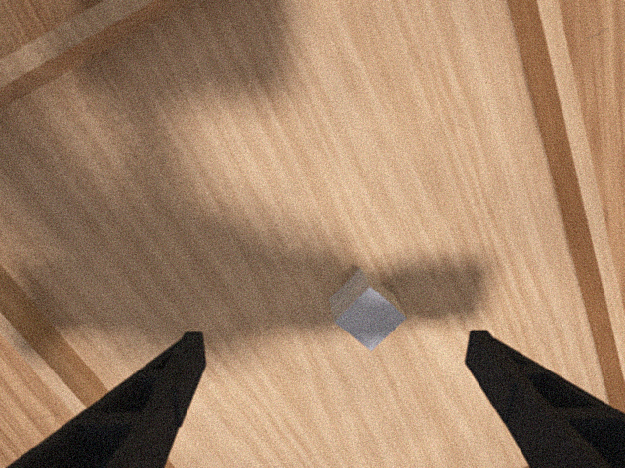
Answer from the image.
What distance separates the tray at (x=294, y=194) from the surface at (x=266, y=21)? Use a full sentence.
=> The segment joining the tray at (x=294, y=194) and the surface at (x=266, y=21) has a length of 5.5 cm.
How far does the tray at (x=294, y=194) lie from the point of view of this shot? Use a full sentence.
=> The tray at (x=294, y=194) is at a depth of 12.4 cm.
The surface at (x=19, y=186) is how far from the camera? Use a full sentence.
=> The surface at (x=19, y=186) sits 11.8 cm from the camera.
